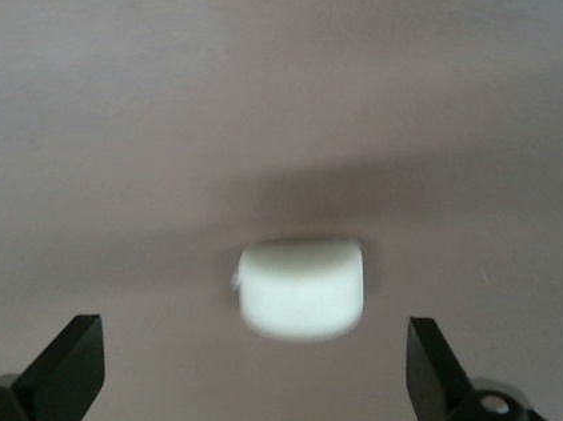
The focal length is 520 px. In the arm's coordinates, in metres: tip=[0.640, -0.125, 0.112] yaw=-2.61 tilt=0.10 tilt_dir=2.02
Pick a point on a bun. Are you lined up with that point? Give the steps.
Bun: pixel (303, 288)
Spot straight below the gripper: (269, 230)
Gap right in the image: about 0.017 m
Gap up in the image: about -0.013 m
Image right, in the arm's axes = (cos(yaw), sin(yaw)) = (cos(-2.61), sin(-2.61)) = (-0.862, -0.507)
Image up, in the arm's axes = (-sin(yaw), cos(yaw)) = (0.507, -0.862)
Move = gap right * image right + gap up * image up = 0.017 * (-0.862, -0.507) + (-0.013) * (0.507, -0.862) = (-0.021, 0.003) m
Target = tip + move = (0.640, -0.125) + (-0.021, 0.003) = (0.619, -0.122) m
Length of the move = sqrt((-0.021)^2 + 0.003^2) = 0.021 m
Lined up (within 0.02 m)? 0.021 >= 0.02, so no
